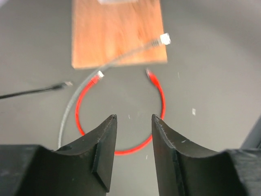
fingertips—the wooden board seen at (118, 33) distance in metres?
0.296

